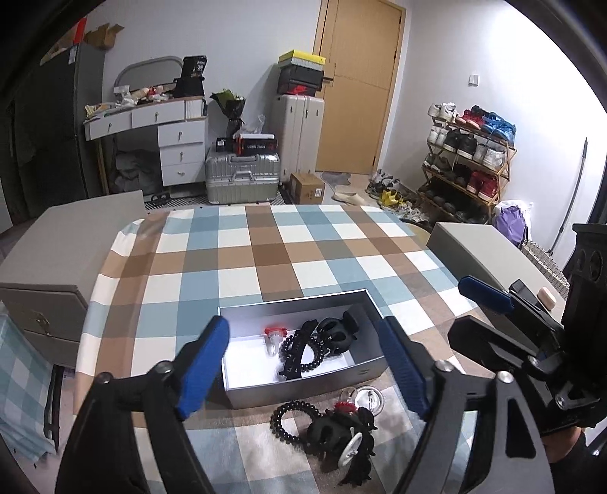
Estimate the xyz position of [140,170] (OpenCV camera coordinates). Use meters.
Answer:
(-1.272, -0.692, 1.397)

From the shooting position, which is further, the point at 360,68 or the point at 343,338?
the point at 360,68

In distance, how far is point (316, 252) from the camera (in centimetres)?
44.5

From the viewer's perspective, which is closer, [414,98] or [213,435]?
[213,435]

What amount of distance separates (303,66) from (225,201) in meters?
1.120

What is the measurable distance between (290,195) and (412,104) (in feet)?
5.093

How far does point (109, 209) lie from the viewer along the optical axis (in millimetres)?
401

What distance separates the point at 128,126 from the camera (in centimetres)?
102.8

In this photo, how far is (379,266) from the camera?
43.6 centimetres

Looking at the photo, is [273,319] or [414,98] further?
[414,98]

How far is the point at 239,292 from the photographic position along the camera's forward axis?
13.35 inches

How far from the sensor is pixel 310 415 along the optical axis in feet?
0.691

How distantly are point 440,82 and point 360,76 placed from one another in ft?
2.493

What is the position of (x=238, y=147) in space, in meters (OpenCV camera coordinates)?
(-0.393, -0.679, 1.259)

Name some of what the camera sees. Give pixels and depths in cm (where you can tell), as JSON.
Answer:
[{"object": "black bead bracelet", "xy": [304, 351]}, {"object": "grey box", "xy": [304, 387], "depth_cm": 20.3}, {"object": "table", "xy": [265, 258], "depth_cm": 41.1}]

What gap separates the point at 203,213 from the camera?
51.1cm

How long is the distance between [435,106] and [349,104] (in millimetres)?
900

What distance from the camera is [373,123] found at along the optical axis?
203.8cm
